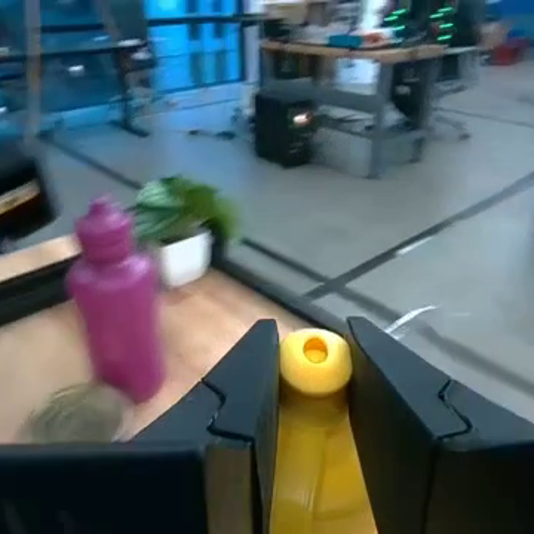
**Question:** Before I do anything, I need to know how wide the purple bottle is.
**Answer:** Around 6.7 cm, I'd say.

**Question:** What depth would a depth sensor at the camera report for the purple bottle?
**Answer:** 40.1 cm or so.

